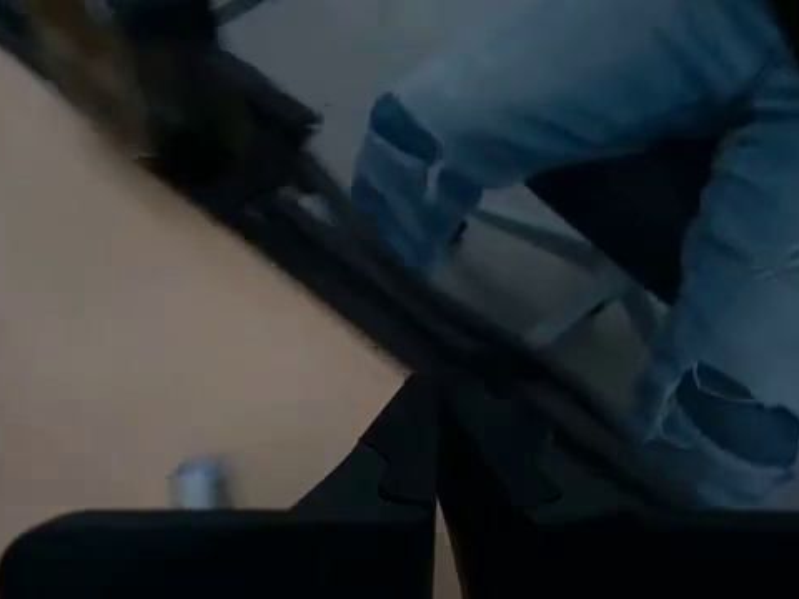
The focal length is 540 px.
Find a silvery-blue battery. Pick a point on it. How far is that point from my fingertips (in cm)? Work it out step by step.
Where the fingertips would meet: at (431, 398), depth ≈ 11.0 cm
Silvery-blue battery: at (198, 476), depth ≈ 11.1 cm
Ahead = object depth - fingertip depth = 11.1 - 11.0 = 0.1 cm
Right of the fingertips ≈ -4.8 cm
Down from the fingertips ≈ 1.6 cm
Distance = √(ahead² + right² + down²) = √(0.1² + (-4.8)² + 1.6²) = 5.1 cm
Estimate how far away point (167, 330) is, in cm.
12.9
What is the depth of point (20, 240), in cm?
14.0
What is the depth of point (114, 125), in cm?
14.6
